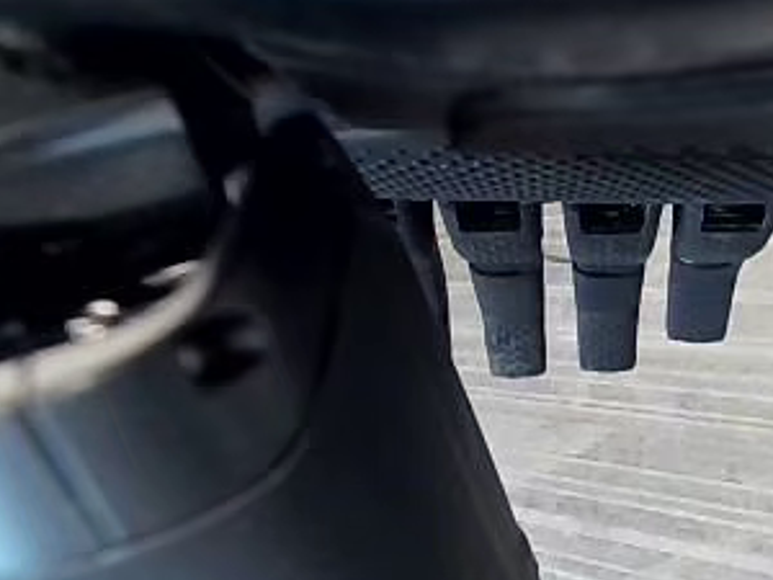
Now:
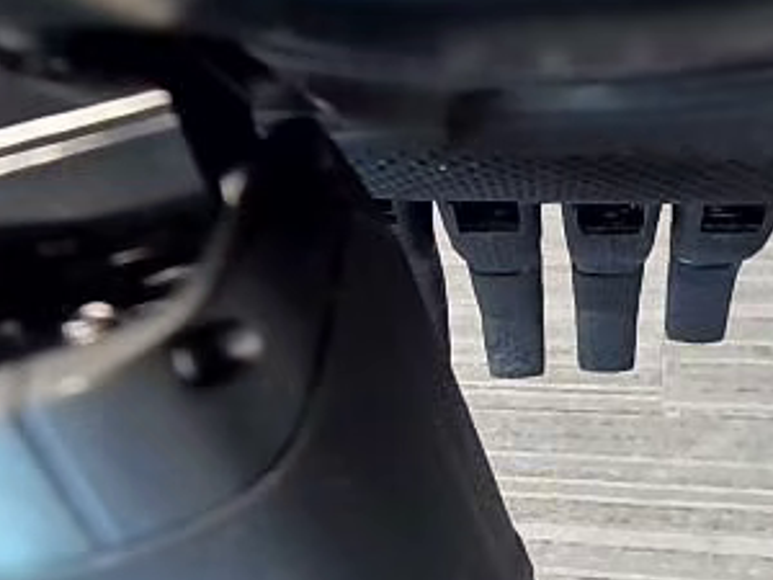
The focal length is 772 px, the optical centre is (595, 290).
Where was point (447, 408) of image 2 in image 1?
on the gripper
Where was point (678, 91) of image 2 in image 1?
on the gripper
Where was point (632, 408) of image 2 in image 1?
out of view
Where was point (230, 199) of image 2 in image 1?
on the gripper
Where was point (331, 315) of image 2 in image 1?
on the gripper
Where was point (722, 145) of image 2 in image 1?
on the gripper
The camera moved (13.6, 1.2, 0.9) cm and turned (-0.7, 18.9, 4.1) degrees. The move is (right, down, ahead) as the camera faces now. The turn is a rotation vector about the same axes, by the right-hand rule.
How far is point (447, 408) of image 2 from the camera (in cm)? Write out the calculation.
Same point in image 1: it moves with the camera, so can't triangulate
Depth by eye ≈ 7.2 cm
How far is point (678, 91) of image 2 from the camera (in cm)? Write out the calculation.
Same point in image 1: it moves with the camera, so can't triangulate
Depth by eye ≈ 6.5 cm
